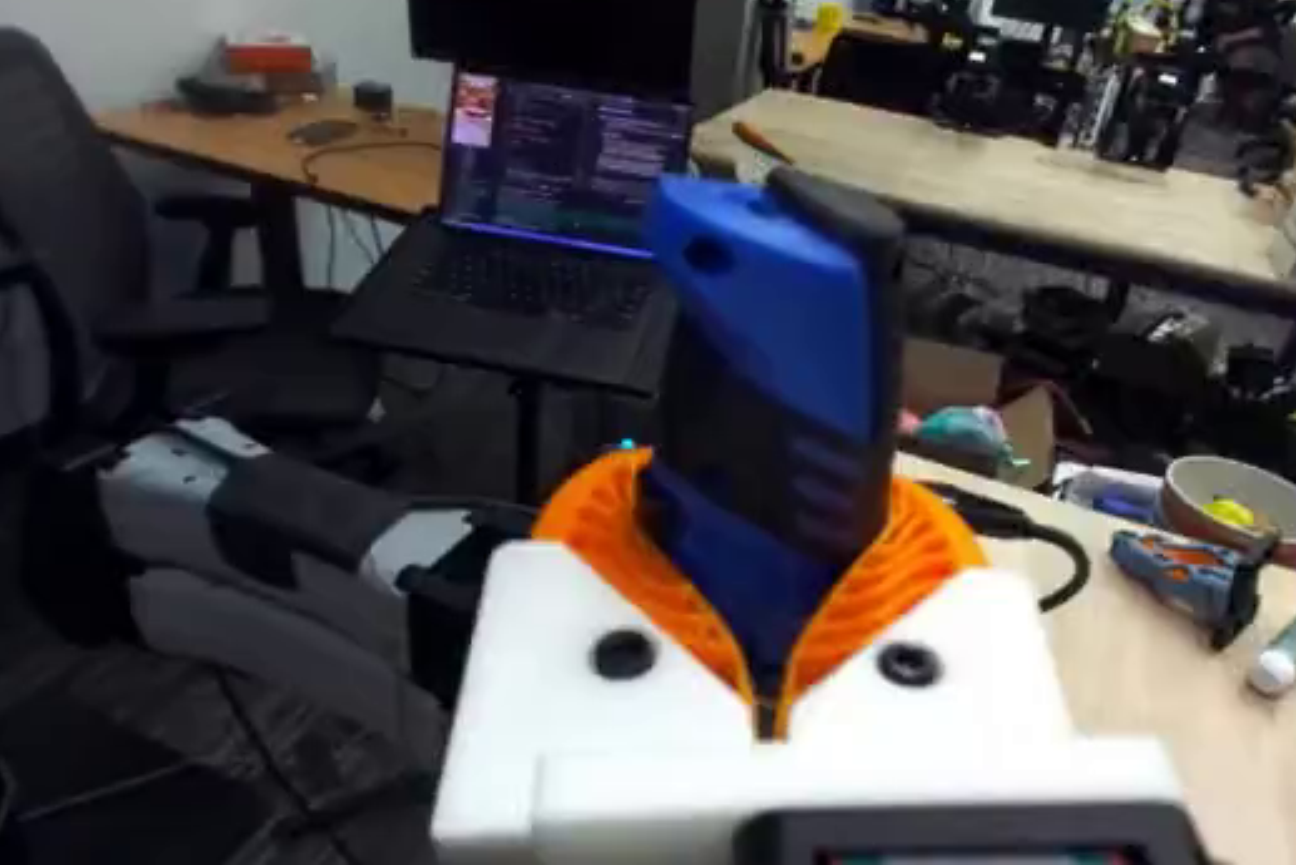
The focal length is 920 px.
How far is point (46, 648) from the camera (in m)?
1.692
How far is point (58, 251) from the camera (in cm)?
140.5
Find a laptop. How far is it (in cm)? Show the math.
Position in the image: (562, 151)
Opposite edges: (532, 316), (576, 89)
Size in pixels = √((576 − 532)² + (316 − 89)²) = 231 px
Physical size ≈ 28.4 cm
Distance from the camera = focal length × physical size / size in pixels = 920 × 28.4 / 231 = 113.1 cm
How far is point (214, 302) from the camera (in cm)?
137.3
